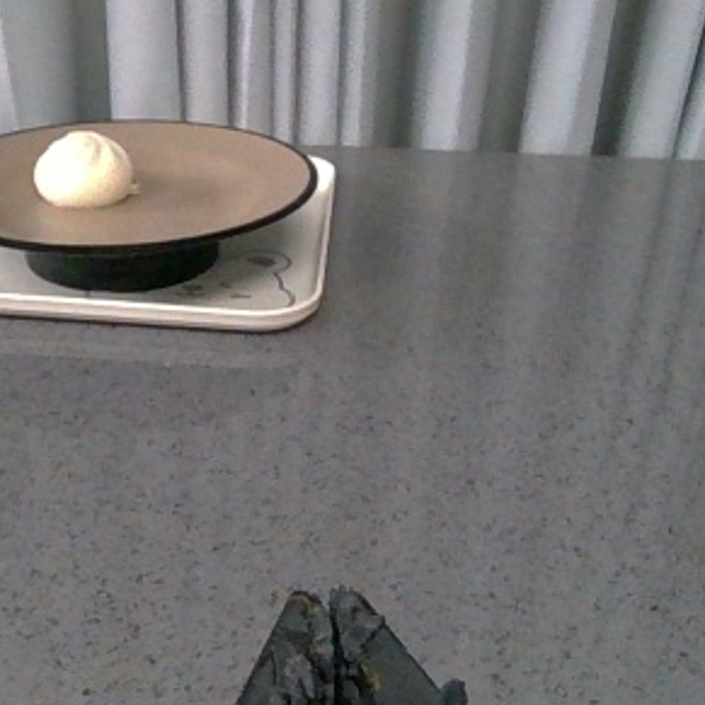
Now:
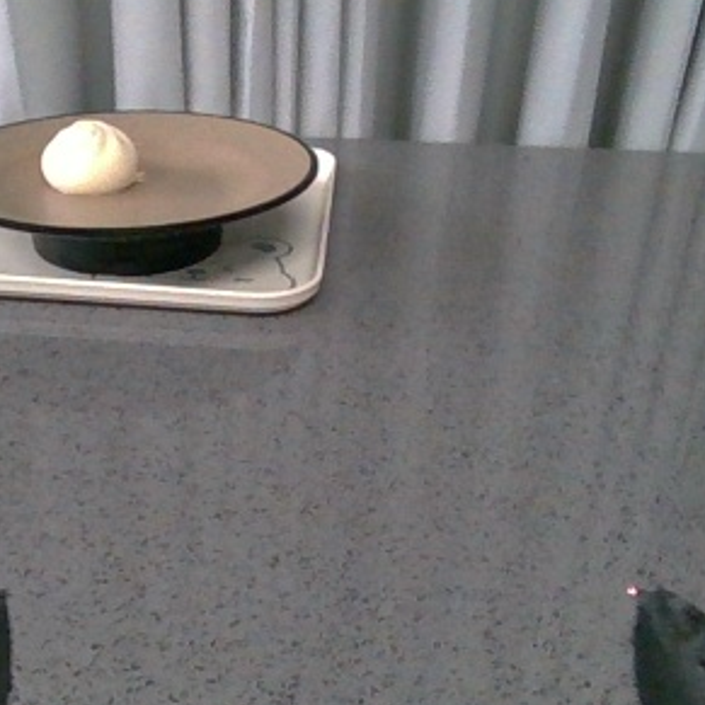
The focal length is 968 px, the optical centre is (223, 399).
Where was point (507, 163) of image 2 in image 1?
[510, 172]
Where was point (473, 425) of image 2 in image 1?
[478, 450]
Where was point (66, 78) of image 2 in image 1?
[61, 86]
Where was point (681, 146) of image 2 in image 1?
[687, 153]
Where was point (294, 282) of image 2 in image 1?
[293, 298]
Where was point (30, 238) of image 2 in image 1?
[22, 255]
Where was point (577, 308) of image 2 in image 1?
[584, 325]
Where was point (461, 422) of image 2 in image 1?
[466, 447]
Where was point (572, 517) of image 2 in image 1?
[583, 549]
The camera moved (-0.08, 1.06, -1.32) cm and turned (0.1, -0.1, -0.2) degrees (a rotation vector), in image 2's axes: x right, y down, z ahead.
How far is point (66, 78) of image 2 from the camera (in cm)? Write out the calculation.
In image 1: (61, 86)
Lens distortion: small
With the camera's turn undone = (61, 86) rotated by (-0.1, 0.1, 0.2) degrees = (64, 87)
Disparity in y = 87 - 78 = 9 px, too small to triangulate
Estimated depth ≈ 82.0 cm
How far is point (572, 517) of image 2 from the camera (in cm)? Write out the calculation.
In image 1: (583, 549)
Lens distortion: small
With the camera's turn undone = (583, 549) rotated by (-0.1, 0.1, 0.2) degrees = (584, 552)
Disparity in y = 552 - 517 = 35 px
Pixels from centre = 552 - 399 = 153 px
Depth = (focal length × move down - pixels from centre × move ahead) / disparity = (968 × 1.06 - 153 × (-1.32)) / 35 = (1026.08 - (-201.96)) / 35 = 1228.04 / 35 = 35.1 cm
